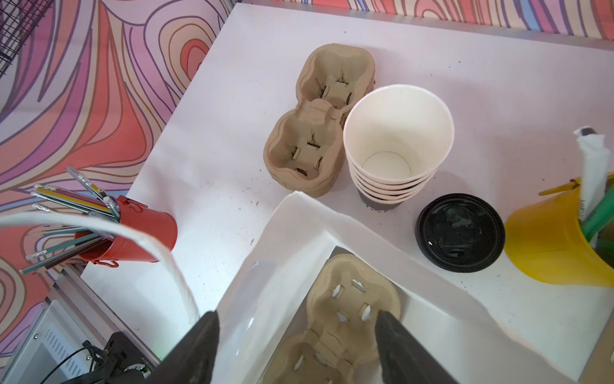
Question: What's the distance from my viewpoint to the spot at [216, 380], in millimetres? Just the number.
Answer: 170

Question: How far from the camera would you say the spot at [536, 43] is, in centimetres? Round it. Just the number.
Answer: 39

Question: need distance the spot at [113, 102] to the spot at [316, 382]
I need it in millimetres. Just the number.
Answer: 605

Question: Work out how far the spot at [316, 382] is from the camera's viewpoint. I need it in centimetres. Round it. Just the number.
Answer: 30

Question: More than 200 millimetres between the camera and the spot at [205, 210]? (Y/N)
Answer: Y

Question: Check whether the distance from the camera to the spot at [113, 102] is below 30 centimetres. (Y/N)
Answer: N

